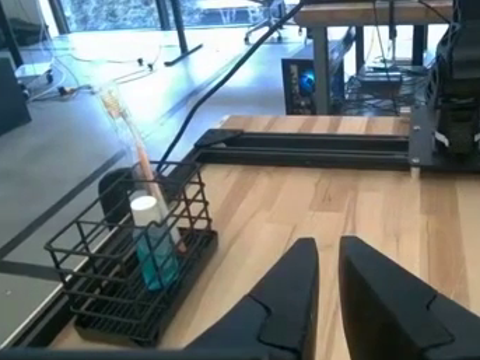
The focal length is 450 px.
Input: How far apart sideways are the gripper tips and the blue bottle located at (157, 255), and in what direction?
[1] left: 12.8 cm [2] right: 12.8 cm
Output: [1] left: 12.8 cm
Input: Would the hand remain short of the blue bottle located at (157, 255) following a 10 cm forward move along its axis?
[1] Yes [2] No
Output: [1] Yes
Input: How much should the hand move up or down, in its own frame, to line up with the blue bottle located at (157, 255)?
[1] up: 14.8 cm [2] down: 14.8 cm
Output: [2] down: 14.8 cm
